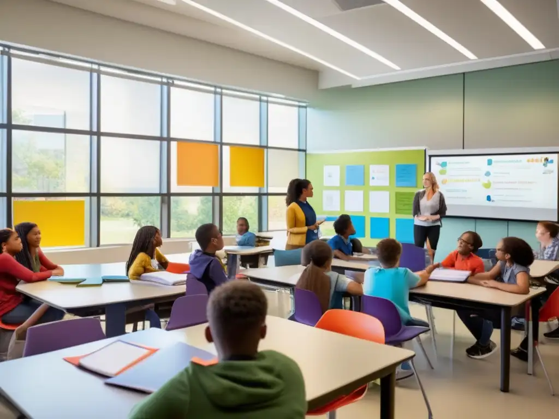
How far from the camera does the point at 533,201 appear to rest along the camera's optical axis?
7.11m

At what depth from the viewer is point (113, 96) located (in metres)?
7.45

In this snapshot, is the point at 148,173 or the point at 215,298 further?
the point at 148,173

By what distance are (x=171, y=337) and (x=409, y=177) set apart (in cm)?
687

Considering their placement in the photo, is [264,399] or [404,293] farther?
[404,293]

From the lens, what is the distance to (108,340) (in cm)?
225

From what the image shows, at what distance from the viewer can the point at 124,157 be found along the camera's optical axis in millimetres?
7688

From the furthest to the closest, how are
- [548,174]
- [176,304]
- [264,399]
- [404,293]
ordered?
1. [548,174]
2. [404,293]
3. [176,304]
4. [264,399]

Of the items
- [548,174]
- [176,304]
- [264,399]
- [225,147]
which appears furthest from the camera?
[225,147]

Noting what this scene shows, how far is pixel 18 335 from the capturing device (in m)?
3.47

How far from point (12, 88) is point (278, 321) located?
5555 millimetres

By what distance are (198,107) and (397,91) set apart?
3457 mm

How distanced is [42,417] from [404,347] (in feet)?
10.5

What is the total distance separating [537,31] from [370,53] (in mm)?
2153

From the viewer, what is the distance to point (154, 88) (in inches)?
313

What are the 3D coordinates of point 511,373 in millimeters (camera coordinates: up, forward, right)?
(-1302, 4004, 1844)

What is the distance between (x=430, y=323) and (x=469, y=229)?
354cm

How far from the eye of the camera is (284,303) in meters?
5.65

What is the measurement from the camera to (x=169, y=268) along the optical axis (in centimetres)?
473

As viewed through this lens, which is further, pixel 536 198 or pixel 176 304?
pixel 536 198

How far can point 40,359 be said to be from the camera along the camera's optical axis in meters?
2.01

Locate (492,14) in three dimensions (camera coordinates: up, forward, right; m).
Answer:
(2.13, 5.50, 2.32)

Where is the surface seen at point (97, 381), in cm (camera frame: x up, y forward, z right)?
(-60, 176, -63)
